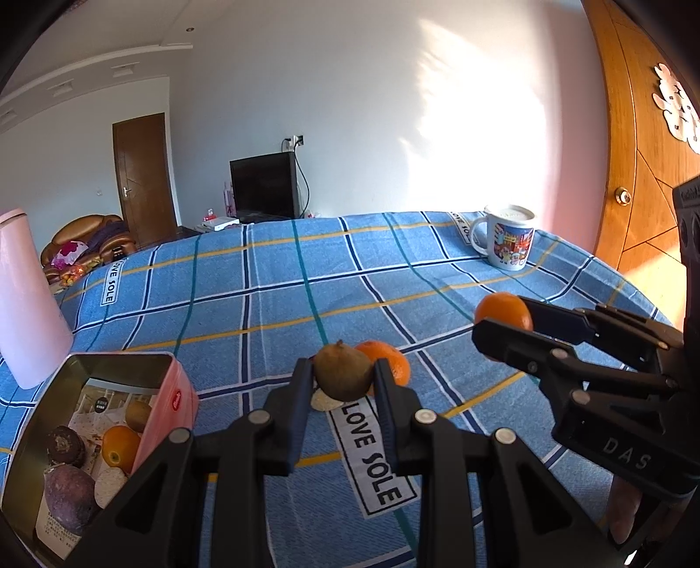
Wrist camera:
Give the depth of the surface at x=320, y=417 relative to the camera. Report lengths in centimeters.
17.7 cm.
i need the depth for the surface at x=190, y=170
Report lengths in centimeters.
277.7 cm.
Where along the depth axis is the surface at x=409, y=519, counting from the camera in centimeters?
10.8 cm.
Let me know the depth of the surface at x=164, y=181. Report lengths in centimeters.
317.7 cm.
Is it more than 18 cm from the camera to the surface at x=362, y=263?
Yes.
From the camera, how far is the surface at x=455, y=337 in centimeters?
24.6 cm.
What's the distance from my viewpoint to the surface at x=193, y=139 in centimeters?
245.9 cm.
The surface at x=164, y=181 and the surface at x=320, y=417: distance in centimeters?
449.3 cm.
